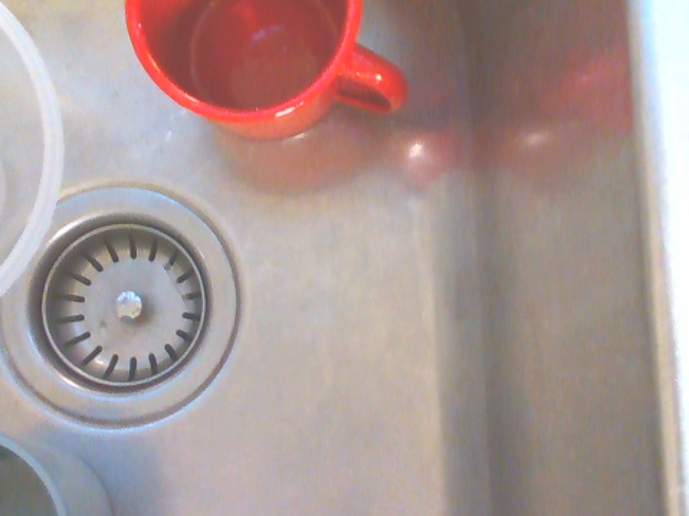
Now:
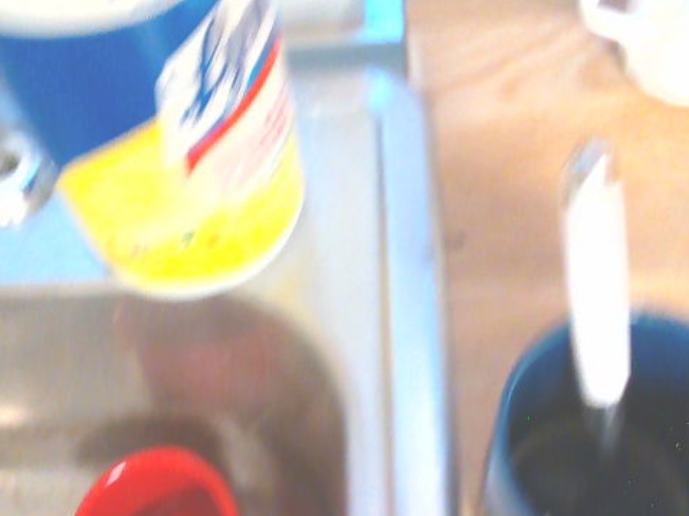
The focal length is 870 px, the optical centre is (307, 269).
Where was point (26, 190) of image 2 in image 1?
out of view
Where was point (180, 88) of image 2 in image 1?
out of view
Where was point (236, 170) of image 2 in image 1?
out of view
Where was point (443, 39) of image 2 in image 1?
out of view
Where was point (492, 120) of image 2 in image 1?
out of view
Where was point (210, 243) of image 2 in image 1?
out of view
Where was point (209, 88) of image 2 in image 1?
out of view
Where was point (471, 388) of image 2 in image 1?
out of view
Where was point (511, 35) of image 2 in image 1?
out of view
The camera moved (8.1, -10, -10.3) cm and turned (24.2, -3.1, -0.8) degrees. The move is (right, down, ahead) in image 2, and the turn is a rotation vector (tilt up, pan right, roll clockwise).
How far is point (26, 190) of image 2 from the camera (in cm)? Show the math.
Same point in image 1: out of view, so can't triangulate
Estimated depth ≈ 41.9 cm
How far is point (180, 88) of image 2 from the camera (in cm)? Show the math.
Same point in image 1: out of view, so can't triangulate
Estimated depth ≈ 27.2 cm
